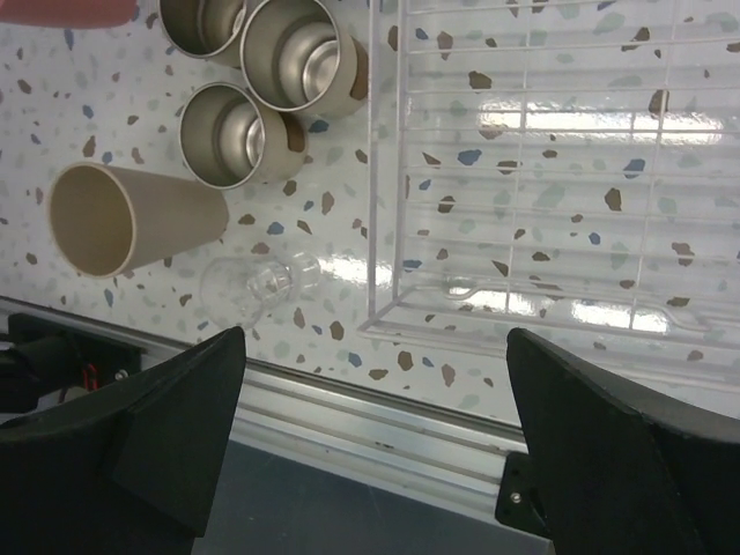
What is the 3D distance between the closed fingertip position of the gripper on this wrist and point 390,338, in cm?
26.7

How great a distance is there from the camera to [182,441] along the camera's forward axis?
0.10 meters

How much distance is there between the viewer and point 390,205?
0.39 meters

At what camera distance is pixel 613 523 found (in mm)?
82

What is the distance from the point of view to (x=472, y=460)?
0.41 meters

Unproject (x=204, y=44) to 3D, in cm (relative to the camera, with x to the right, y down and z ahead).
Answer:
(-14.2, -19.4, 36.4)

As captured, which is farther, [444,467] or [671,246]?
[444,467]

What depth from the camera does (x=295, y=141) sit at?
37.7cm

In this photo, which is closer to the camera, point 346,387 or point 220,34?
point 220,34

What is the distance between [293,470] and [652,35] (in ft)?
1.62

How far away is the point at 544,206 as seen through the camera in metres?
0.35

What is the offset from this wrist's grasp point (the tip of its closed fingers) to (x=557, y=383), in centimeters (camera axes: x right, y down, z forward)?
(4.4, 0.5, -4.2)

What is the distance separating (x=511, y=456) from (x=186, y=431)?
0.35 metres

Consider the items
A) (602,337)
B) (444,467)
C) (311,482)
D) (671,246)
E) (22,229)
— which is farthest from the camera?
(22,229)

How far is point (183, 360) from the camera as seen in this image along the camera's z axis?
0.11 metres

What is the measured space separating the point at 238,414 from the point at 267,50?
0.35m

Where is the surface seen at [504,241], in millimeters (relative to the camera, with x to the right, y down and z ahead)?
(102, -35, 369)

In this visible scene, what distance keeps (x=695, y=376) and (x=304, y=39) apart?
0.40 m

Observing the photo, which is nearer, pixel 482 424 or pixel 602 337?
pixel 602 337

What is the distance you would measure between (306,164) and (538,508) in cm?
36.5

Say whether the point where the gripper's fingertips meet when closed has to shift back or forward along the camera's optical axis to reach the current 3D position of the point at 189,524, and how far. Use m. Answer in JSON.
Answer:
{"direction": "back", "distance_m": 0.044}

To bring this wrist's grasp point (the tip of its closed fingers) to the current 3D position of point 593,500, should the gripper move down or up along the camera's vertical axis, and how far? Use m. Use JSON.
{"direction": "down", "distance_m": 0.025}

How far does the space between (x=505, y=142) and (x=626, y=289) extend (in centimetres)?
14.7

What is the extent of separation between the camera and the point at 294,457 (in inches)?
18.70

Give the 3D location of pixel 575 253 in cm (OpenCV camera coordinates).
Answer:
(15.3, -2.4, 35.5)

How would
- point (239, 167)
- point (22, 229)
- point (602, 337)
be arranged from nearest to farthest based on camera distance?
point (602, 337)
point (239, 167)
point (22, 229)

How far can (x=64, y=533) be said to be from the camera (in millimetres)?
67
